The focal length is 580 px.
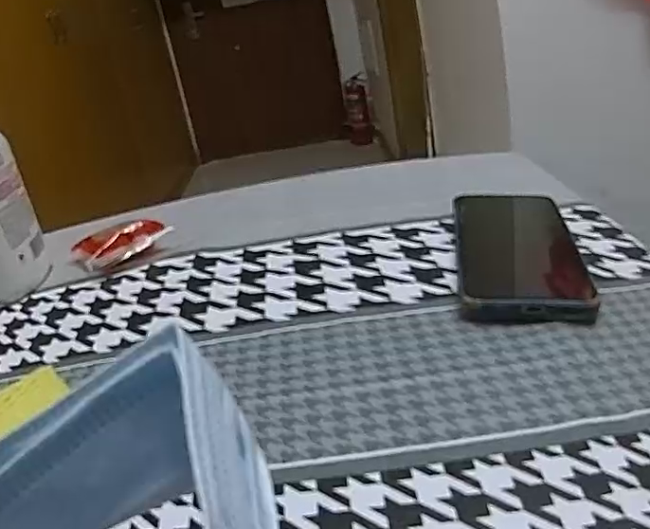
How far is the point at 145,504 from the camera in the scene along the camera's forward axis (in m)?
0.14

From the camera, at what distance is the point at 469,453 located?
21.2 cm

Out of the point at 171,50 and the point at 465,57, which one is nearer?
the point at 465,57

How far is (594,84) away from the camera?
125.2 centimetres

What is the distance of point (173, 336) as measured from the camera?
0.434ft

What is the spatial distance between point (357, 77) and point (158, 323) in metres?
3.64

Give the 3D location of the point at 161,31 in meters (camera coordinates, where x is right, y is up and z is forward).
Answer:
(-1.002, 1.596, 3.545)

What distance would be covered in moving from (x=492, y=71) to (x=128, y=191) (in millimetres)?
1655

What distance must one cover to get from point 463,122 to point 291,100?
2.34 metres

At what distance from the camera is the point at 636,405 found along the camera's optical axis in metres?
0.22

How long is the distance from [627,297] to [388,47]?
2.64m

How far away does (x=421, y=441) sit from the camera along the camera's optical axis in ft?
0.73

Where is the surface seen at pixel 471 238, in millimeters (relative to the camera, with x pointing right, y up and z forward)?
(93, 19, 363)

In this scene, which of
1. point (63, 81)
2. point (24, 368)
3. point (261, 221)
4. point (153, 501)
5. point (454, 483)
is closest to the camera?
point (153, 501)

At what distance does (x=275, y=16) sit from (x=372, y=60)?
2.643 feet

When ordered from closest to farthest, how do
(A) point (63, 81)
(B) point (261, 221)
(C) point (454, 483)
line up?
(C) point (454, 483) → (B) point (261, 221) → (A) point (63, 81)

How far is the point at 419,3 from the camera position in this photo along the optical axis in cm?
188.3

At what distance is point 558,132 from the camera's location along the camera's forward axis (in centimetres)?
130.4

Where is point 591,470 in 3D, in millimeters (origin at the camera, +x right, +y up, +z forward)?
(104, -71, 195)

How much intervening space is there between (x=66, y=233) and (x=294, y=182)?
23.5cm

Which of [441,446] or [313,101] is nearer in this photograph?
[441,446]

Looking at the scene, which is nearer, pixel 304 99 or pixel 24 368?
pixel 24 368

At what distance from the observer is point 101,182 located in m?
2.14
